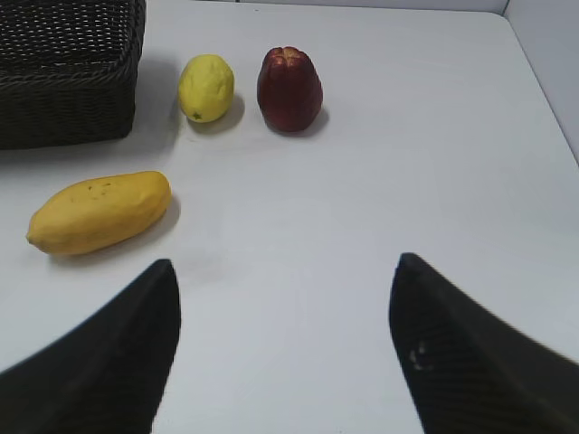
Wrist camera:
Q: Along the viewing direction, how far away is point (133, 138)?
A: Depth: 48.5 cm.
Q: What distance is there between point (145, 340) and point (554, 309)?
A: Approximately 38.3 cm.
Q: What distance is point (440, 89) from the camera at?
A: The camera is 55.0 cm from point (440, 89).
Q: Please identify which of point (554, 309) and point (270, 418) is nearest the camera.
A: Point (270, 418) is closer.
Q: need distance point (289, 298) to point (133, 138)
A: Around 25.2 cm, point to point.
Q: At what distance from the camera does point (289, 298) appear?
A: It's about 37.4 cm away.
Q: Q: distance between point (110, 151) and point (440, 89)?
A: My estimate is 39.2 cm.
